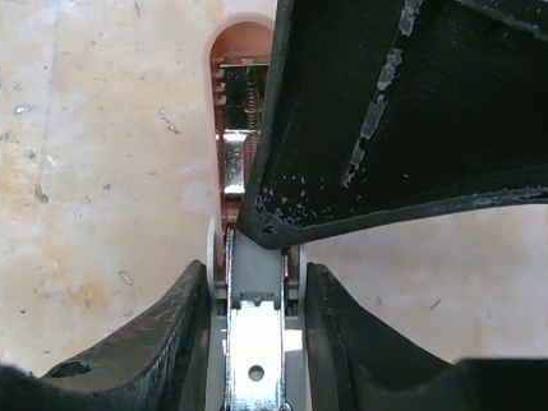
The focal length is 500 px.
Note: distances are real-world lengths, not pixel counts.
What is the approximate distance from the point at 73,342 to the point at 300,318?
0.11 m

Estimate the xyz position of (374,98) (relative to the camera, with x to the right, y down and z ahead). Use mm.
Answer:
(19, -21, 96)

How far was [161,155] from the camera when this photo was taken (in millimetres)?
194

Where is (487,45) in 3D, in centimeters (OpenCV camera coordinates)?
(3.5, -2.6, 8.2)

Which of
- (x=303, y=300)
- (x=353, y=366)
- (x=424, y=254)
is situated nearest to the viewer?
(x=353, y=366)

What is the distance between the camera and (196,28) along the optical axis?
7.97 inches

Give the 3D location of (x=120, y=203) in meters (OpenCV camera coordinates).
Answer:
(-0.058, -0.001, 0.188)

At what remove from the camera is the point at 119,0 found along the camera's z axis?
193 millimetres

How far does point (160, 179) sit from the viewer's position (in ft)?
0.64

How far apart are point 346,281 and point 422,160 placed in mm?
127

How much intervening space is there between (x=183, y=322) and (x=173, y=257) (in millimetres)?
96

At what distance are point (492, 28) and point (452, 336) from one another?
18.6 cm

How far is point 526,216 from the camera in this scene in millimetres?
255

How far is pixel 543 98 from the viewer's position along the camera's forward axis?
0.08 m

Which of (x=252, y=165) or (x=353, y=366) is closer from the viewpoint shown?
(x=353, y=366)

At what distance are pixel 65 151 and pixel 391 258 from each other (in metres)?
0.14

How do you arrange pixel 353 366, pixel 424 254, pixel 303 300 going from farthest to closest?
pixel 424 254
pixel 303 300
pixel 353 366

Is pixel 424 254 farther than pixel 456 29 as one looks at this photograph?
Yes

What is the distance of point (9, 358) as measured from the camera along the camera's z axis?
0.567ft

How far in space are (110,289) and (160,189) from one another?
0.04 meters

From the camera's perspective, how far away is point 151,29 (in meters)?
0.20

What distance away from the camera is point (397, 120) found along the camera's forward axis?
97mm

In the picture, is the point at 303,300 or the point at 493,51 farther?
the point at 303,300
